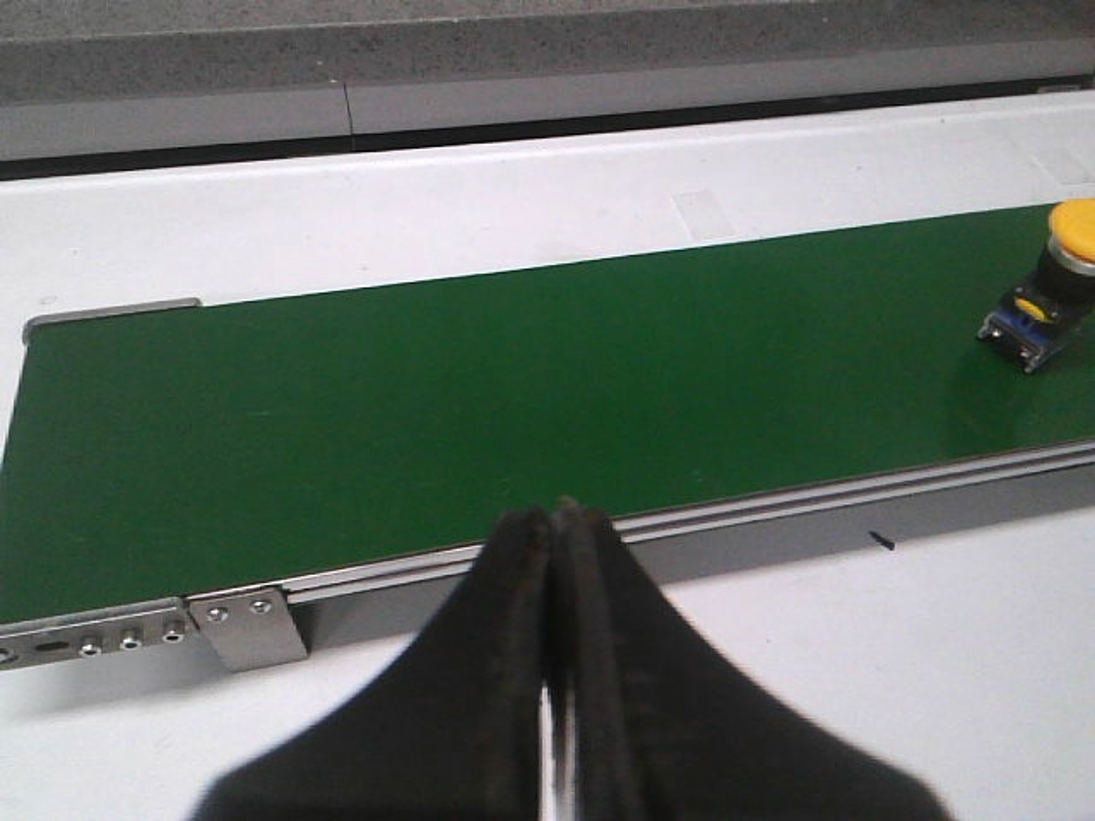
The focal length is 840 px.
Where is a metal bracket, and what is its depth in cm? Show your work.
Location: (250, 623)
Edge pixels: (204, 636), (295, 623)
Size in pixels = √((295 - 204)² + (636 - 623)²) = 92 px
Actual size ≈ 3.5 cm
Distance from the camera = focal length · actual size / size in pixels = 840 · 3.5 / 92 = 32.0 cm
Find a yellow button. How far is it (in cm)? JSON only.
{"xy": [1047, 284], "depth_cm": 36.8}
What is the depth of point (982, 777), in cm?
34.7
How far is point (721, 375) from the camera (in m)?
0.387
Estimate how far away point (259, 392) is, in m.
0.371
